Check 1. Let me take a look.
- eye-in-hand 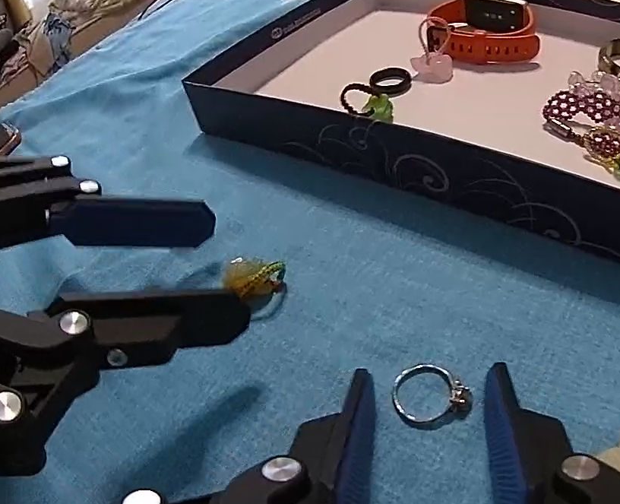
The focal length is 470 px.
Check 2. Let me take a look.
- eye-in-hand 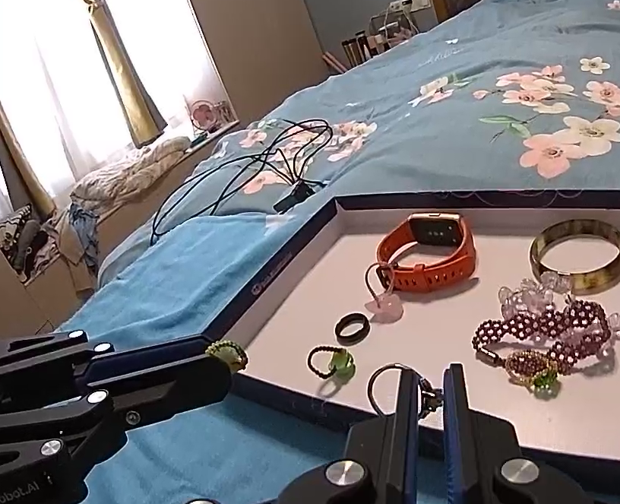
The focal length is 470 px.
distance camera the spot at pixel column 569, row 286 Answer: 0.230 m
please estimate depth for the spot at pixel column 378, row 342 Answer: 0.272 m
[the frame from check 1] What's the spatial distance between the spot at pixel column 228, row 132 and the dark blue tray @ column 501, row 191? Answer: 0.143 m
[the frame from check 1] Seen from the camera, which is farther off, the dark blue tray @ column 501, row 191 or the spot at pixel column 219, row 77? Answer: the spot at pixel column 219, row 77
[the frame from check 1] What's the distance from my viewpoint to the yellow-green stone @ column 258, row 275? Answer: 0.158 m
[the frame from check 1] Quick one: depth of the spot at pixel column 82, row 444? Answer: 0.141 m
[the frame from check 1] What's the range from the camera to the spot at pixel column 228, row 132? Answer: 0.232 m
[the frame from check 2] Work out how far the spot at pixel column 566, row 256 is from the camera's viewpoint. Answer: 0.257 m
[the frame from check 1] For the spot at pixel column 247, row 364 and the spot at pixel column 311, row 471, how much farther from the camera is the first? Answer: 0.064 m
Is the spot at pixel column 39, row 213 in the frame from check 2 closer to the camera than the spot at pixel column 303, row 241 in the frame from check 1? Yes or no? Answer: no
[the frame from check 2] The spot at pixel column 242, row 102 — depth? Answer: 2.591 m
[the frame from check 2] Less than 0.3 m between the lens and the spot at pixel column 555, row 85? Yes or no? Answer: no
